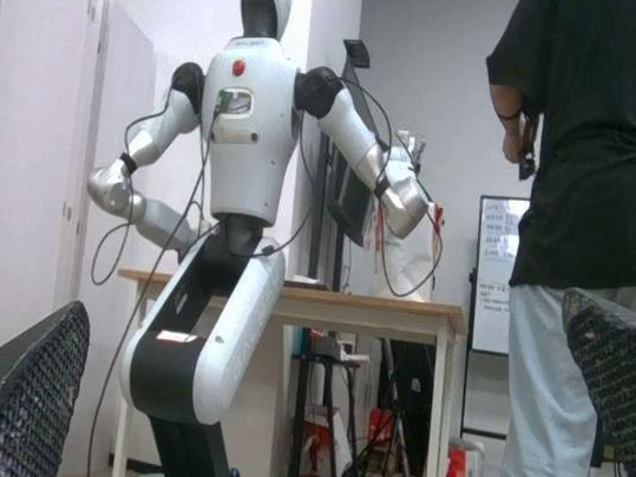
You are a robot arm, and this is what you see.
The spot at pixel [321, 34] and the spot at pixel [0, 93]: distance? Answer in metres. 1.44 m.
The spot at pixel [490, 30] and the spot at pixel [262, 399]: distance? Answer in metres. 2.80 m.
The spot at pixel [38, 211] and the spot at pixel [210, 36]: distance? Answer in metres. 1.06 m.
please estimate depth for the spot at pixel [0, 93]
Answer in metres. 2.17 m.
What's the camera's distance to the spot at pixel [210, 36]? Answer in metres. 2.75 m.
Which of the two, the spot at pixel [321, 34] or the spot at pixel [490, 30], is further from the camera? The spot at pixel [490, 30].
